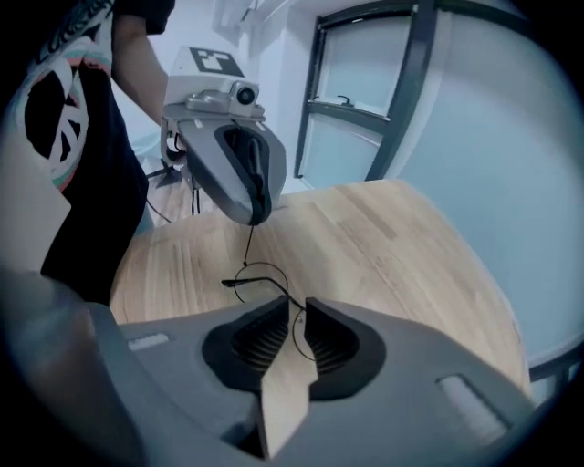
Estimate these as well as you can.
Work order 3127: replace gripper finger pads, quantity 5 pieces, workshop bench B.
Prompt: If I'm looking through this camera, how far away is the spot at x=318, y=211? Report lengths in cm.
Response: 23.1

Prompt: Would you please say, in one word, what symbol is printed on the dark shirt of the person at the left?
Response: Peace

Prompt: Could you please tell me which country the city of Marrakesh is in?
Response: Morocco

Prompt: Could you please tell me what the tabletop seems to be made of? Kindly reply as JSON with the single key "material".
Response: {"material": "wood"}

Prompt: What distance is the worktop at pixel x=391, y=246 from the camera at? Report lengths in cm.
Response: 19.6

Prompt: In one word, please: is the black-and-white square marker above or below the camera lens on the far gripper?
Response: Above

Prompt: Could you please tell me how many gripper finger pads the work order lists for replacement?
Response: The work order lists 5 pieces.

